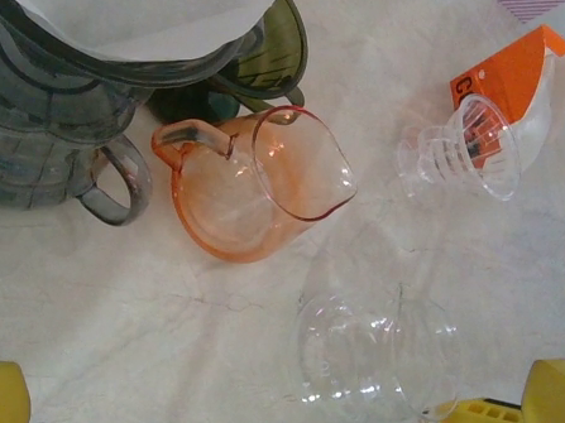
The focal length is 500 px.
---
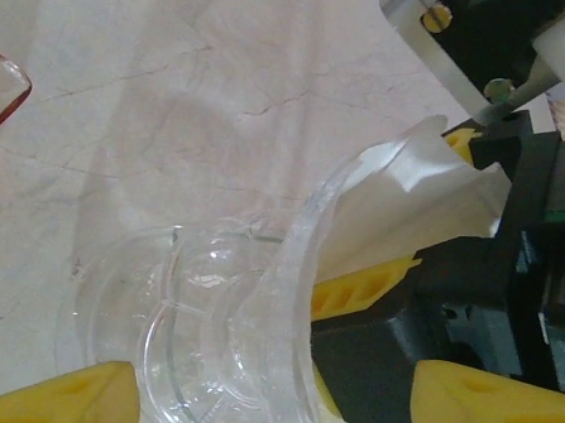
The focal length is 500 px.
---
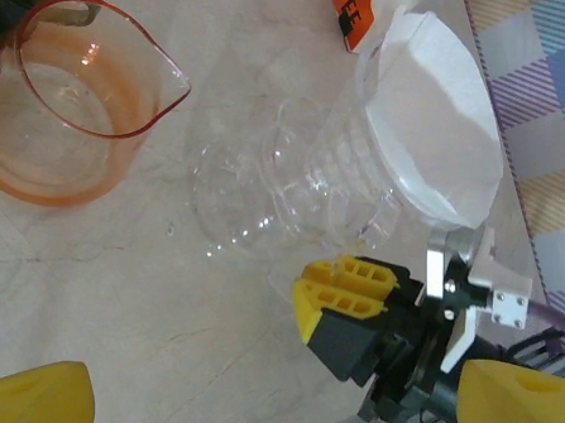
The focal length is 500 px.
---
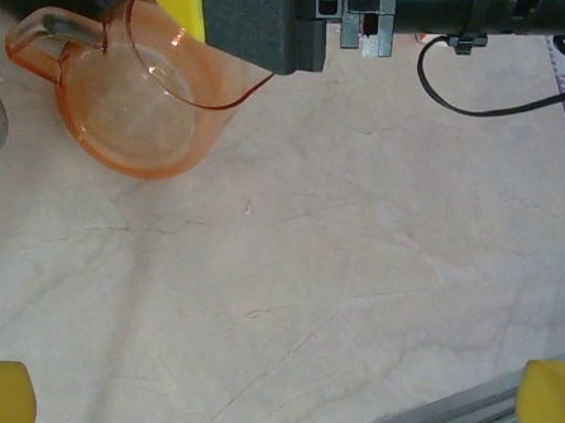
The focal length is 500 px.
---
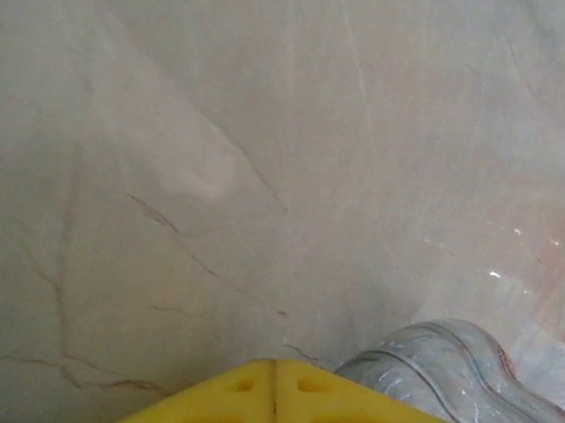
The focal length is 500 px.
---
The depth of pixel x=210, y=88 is 7.3 centimetres.
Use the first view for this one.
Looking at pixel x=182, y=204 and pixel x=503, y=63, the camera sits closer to pixel x=182, y=204.
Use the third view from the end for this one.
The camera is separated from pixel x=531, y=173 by 78.0 centimetres.
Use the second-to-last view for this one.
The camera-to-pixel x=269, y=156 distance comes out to 36.9 centimetres.
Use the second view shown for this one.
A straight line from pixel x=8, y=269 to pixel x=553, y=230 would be 21.4 centimetres long.
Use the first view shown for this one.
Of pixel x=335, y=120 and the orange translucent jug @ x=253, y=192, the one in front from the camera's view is the orange translucent jug @ x=253, y=192.
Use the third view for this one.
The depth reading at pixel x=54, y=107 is 30.3 centimetres.
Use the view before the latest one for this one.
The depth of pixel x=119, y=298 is 27.8 centimetres.
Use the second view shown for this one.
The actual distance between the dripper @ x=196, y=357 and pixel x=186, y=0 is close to 21.4 centimetres.
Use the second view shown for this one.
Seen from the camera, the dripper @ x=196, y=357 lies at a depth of 26.8 centimetres.
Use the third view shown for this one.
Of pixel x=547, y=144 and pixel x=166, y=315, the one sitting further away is pixel x=547, y=144.
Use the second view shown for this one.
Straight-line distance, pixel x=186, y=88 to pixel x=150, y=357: 15.4 centimetres.
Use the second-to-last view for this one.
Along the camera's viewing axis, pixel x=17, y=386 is 8.7 centimetres out.
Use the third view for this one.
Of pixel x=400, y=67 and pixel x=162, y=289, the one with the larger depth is pixel x=162, y=289.
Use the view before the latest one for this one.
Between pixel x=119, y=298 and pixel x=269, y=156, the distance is 15.2 centimetres.
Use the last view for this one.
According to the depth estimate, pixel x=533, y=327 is 26.1 centimetres from the camera.
